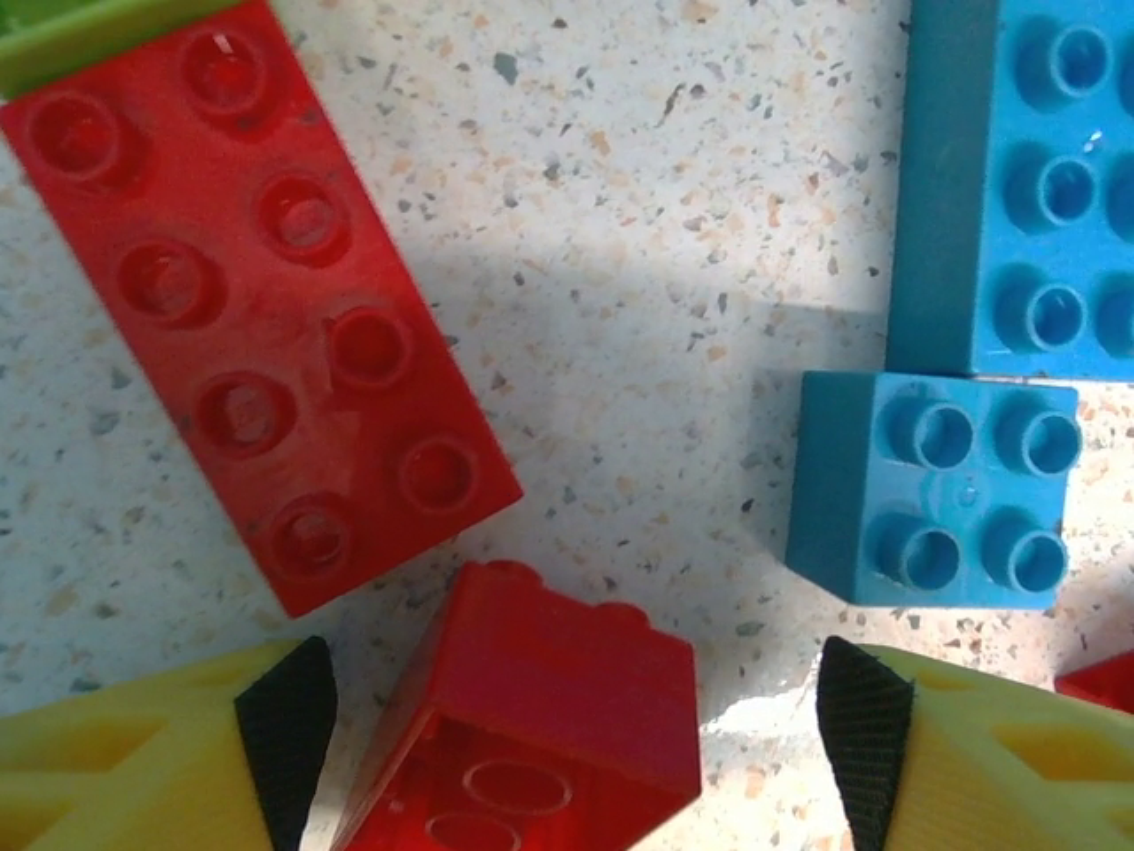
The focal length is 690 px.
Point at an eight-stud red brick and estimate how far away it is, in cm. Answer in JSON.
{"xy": [257, 293], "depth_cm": 7.7}
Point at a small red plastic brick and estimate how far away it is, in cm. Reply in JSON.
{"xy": [532, 683], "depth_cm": 7.3}
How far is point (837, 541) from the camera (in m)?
0.096
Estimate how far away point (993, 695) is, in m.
0.072
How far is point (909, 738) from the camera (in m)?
0.070
